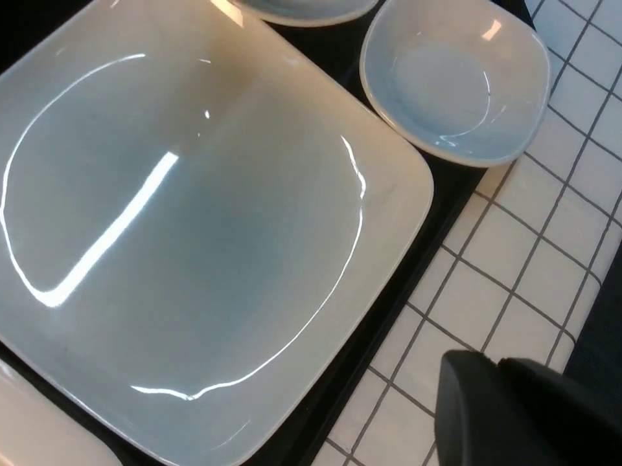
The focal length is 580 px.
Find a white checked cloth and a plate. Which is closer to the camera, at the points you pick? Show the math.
White checked cloth: pixel (506, 285), depth: about 37.4 cm
Plate: pixel (169, 213), depth: about 33.6 cm
Compare the depths: 33.6 < 37.4
Closer: plate
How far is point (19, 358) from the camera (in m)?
0.295
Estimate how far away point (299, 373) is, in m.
0.317
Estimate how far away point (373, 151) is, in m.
0.369
